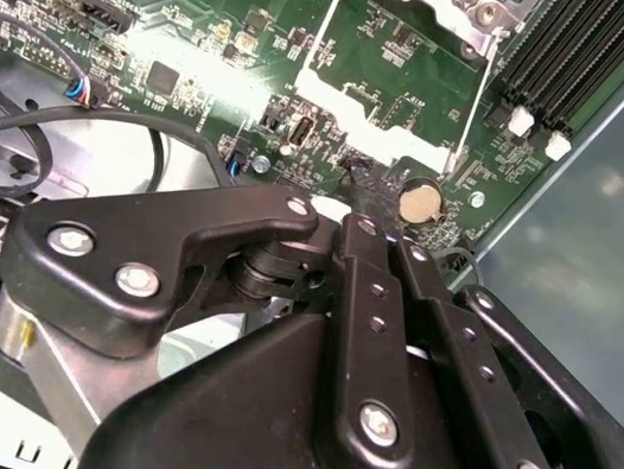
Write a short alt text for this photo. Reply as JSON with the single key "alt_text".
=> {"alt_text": "A black robotic gripper reaching towards electronics inside a metal case"}
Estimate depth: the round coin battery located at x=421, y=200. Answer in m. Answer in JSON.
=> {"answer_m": 0.213}
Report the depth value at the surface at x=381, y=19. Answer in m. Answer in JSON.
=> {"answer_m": 0.177}
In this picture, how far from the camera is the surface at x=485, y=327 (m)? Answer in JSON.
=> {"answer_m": 0.111}
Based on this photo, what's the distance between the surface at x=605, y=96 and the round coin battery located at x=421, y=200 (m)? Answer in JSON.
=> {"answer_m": 0.086}
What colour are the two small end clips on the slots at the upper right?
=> White
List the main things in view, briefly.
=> Black gripper, circuit board, cables, coin battery, memory slots, metal case
